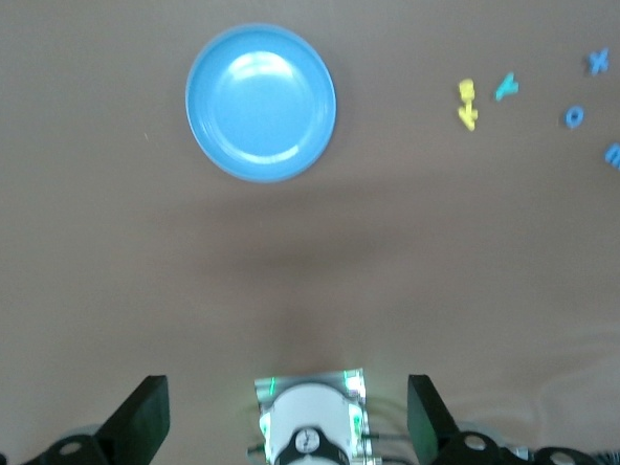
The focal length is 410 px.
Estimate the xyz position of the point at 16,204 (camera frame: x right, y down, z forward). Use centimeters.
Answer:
(-43.3, -4.1, 59.9)

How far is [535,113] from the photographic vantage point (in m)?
0.571

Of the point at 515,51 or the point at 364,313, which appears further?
the point at 364,313

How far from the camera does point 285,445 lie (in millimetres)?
638

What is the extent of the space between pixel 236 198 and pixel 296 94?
17.3cm

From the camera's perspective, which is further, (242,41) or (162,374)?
(162,374)

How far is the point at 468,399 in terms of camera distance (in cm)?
74.5

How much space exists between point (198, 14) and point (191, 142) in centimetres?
16.6

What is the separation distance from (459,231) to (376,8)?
0.342 m

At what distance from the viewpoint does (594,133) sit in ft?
1.913

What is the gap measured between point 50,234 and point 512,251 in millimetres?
719

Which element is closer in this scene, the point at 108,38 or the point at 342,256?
the point at 108,38

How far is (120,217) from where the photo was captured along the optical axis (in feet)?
1.999

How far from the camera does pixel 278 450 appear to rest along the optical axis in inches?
25.41

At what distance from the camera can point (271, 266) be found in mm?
643

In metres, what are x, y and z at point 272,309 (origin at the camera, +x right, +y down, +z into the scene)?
(-0.061, 0.127, 0.669)

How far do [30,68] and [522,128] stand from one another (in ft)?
2.233

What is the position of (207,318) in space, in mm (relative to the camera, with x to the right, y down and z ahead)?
(-169, 143, 673)

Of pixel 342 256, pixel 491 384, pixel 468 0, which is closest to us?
pixel 468 0

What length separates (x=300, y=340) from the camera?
69.2 centimetres

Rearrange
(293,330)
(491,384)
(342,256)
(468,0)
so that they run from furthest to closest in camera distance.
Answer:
(491,384)
(293,330)
(342,256)
(468,0)

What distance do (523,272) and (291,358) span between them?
41.3 cm

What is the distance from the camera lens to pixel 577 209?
0.623m
